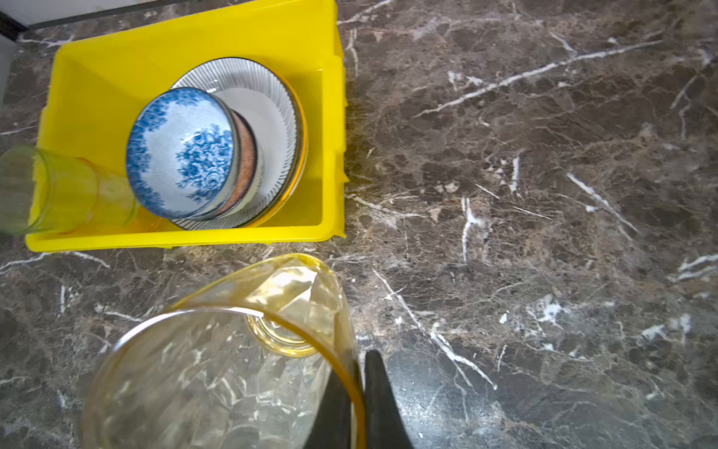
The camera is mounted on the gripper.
- Figure out whether the spot at pixel (64, 264) or the spot at pixel (470, 198) is nearer the camera.
A) the spot at pixel (470, 198)
B) the spot at pixel (64, 264)
- A) the spot at pixel (470, 198)
- what depth is the spot at pixel (557, 20) at
A) 31 cm
B) 65 cm
- A) 31 cm
- Which is more close to camera, the spot at pixel (229, 252) or the spot at pixel (570, 425)?
A) the spot at pixel (570, 425)
B) the spot at pixel (229, 252)
- A) the spot at pixel (570, 425)
- Find the depth of the spot at pixel (373, 200).
A) 16 cm
B) 32 cm
- B) 32 cm
- Estimate the camera's range to the spot at pixel (441, 284).
A) 19 cm
B) 45 cm
C) 29 cm
D) 69 cm
- C) 29 cm
